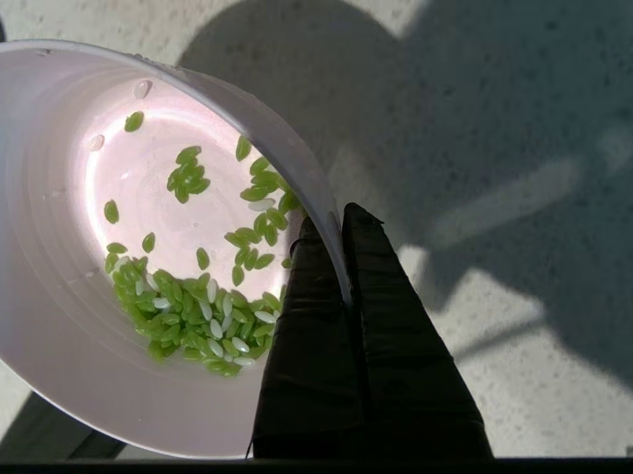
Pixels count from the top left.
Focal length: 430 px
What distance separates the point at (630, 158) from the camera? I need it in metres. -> 0.144 metres
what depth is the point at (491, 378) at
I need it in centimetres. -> 19.5 centimetres
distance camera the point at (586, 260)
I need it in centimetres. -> 16.1 centimetres
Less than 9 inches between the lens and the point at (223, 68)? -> yes
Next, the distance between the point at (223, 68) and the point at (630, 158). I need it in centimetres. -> 15.4 centimetres
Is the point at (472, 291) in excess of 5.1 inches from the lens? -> yes
